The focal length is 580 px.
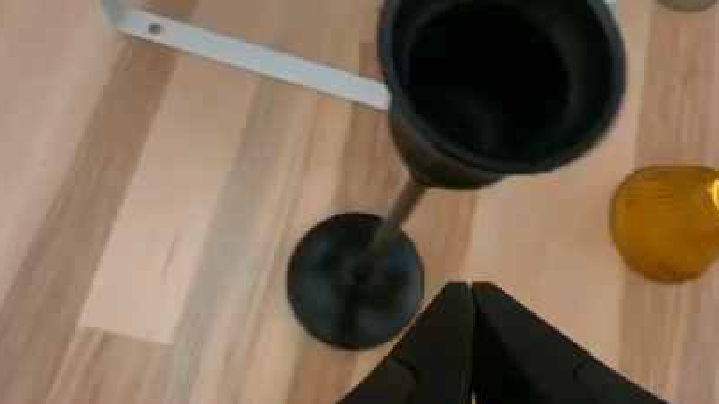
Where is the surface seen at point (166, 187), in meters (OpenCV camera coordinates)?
(-0.100, -0.007, 0.316)

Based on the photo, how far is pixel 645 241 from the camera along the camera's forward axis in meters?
0.301

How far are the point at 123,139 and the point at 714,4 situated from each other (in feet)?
1.262

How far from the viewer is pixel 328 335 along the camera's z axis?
289 mm

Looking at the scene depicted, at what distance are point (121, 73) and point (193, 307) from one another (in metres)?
0.136

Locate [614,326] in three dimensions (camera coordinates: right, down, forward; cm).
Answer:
(14.4, 7.0, 31.0)

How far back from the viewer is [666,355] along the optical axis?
12.07 inches

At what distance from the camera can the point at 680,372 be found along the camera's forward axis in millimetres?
304

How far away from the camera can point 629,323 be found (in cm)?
31.1

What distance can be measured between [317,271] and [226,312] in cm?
5.0

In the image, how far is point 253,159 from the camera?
1.063 feet

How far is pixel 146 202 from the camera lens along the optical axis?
0.313 m

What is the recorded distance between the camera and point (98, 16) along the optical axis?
34.2 cm

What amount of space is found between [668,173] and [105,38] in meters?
0.324

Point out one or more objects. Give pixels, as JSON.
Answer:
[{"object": "black candle stick holder", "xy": [504, 56]}]
